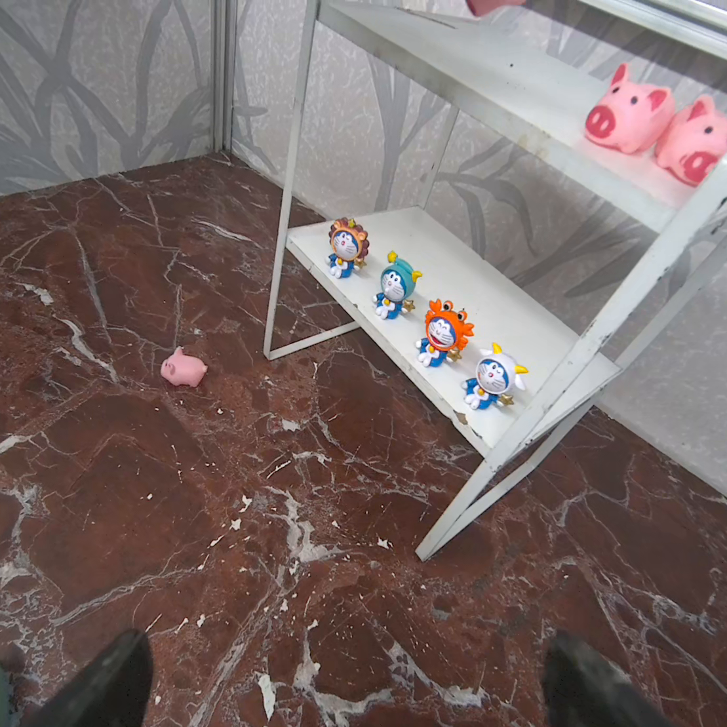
> Is the pig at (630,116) narrow enough to fit between gripper fingers that open to 8 cm? Write 1 for yes and 0 for no.
1
> Centring the pig horizontally in the frame: does it need to travel right or left?
left
